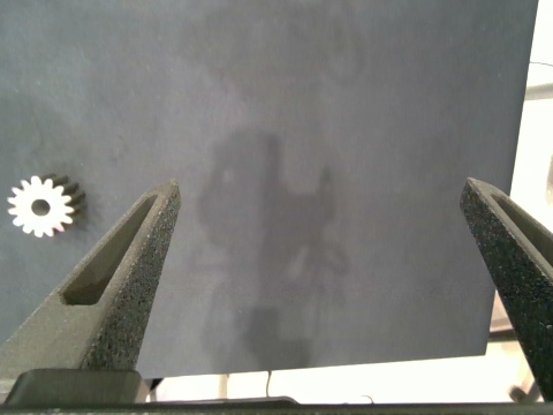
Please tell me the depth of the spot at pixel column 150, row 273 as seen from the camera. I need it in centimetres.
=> 10.4 cm.
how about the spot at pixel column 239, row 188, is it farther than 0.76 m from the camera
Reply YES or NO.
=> NO
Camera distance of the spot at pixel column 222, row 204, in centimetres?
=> The camera is 35.7 cm from the spot at pixel column 222, row 204.
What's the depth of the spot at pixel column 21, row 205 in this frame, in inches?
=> 12.2 in, roughly.
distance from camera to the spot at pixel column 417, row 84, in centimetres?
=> Approximately 35.3 cm.
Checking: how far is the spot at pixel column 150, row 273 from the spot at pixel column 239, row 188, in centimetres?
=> Around 25.4 cm, point to point.
